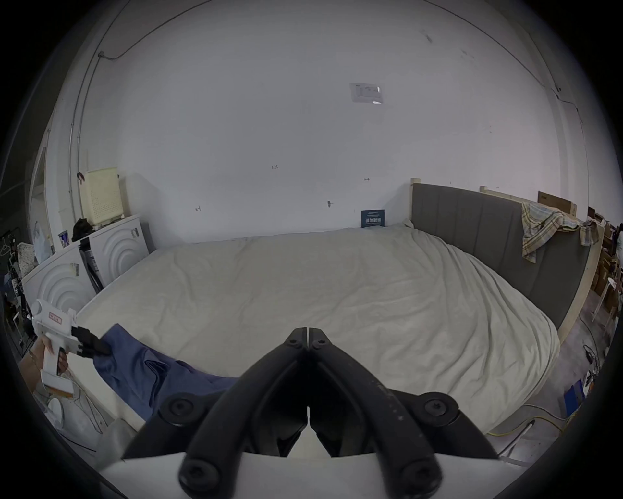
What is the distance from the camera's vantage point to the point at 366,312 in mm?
469

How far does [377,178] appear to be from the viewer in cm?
115.4

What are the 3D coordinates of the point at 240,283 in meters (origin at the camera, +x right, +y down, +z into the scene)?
(-0.265, 0.125, 0.649)

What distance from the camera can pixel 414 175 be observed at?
3.730ft

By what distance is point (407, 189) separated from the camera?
1.177 m

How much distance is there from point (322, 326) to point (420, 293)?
32.1 cm

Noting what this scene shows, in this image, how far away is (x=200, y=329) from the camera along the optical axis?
431 millimetres

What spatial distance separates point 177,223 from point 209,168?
547 millimetres

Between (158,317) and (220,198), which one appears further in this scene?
(220,198)

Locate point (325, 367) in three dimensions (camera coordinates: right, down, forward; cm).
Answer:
(0.6, 5.1, 7.0)

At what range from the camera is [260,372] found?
63 millimetres

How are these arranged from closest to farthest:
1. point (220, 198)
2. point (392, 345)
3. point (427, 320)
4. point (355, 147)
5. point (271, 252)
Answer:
1. point (392, 345)
2. point (427, 320)
3. point (271, 252)
4. point (355, 147)
5. point (220, 198)

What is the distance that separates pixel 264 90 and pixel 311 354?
4.733 feet

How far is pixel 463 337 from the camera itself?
1.028 feet

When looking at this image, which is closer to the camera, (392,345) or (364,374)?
(364,374)

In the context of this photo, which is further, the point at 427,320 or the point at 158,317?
the point at 158,317

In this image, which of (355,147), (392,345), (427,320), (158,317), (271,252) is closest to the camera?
(392,345)

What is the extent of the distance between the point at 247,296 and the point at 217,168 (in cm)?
101.3

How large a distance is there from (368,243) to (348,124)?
2.647 feet

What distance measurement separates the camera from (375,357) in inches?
13.17

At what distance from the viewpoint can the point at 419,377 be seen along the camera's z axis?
0.864ft

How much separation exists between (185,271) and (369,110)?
147.2cm

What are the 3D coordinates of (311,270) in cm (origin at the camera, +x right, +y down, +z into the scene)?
(-0.3, 7.9, 71.6)
